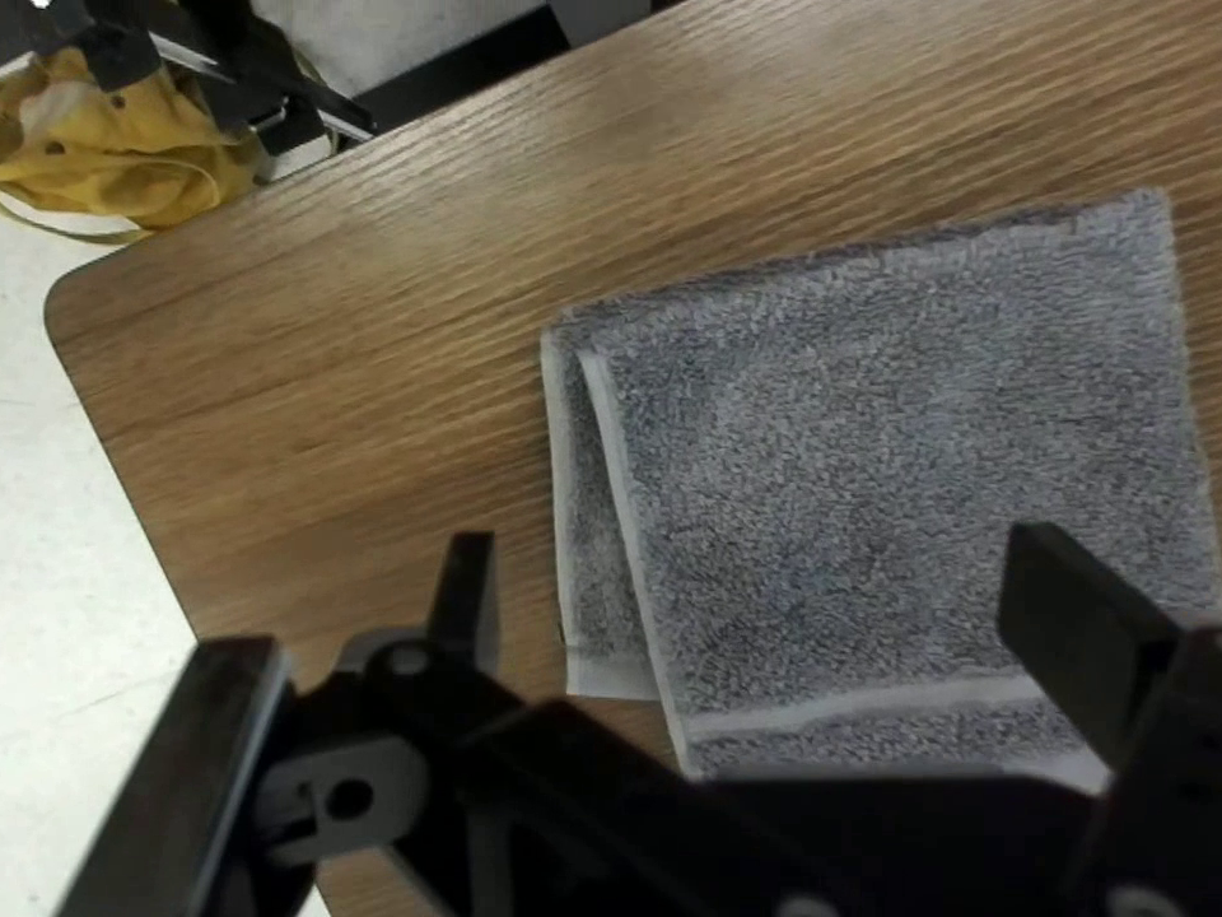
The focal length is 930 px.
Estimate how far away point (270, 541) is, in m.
0.334
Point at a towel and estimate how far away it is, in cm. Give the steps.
Location: (843, 405)
Endpoints: (558, 558), (1203, 463)
Size in the image = √((1203 − 558)² + (558 − 463)²) = 652 px
True size ≈ 21.1 cm
Depth = focal length × true size ÷ size in the image = 930 × 21.1 ÷ 652 = 30.1 cm
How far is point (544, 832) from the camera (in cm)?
8.8
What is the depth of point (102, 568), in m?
1.100
